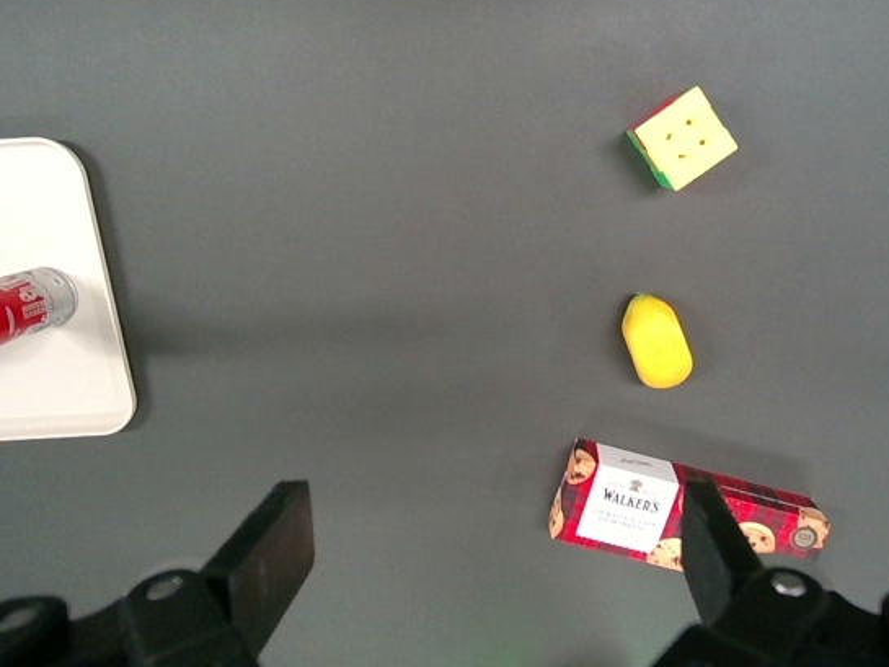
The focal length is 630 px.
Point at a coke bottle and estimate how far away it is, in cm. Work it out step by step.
Location: (35, 307)
Opposite edges: (23, 272), (42, 330)
Span in the image = √((42 − 23)² + (330 − 272)²) = 61 px
Real span ≈ 5.0 cm
Distance = focal length × real span ÷ span in the image = 630 × 5.0 ÷ 61 = 51.6 cm
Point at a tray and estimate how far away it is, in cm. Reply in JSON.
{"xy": [64, 374], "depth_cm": 56.5}
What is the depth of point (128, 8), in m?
0.50
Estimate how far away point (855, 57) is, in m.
0.50
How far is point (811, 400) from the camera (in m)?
0.57
